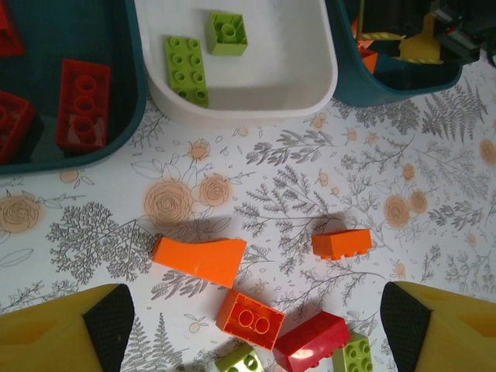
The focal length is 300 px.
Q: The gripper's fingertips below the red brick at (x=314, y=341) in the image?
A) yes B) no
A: B
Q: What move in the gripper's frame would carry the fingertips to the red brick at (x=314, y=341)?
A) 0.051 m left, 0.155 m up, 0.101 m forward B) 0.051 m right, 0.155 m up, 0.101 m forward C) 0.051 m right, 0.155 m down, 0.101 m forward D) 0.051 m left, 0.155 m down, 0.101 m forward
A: C
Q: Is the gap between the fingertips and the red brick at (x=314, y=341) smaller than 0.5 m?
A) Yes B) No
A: A
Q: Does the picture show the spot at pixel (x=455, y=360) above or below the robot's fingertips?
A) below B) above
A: A
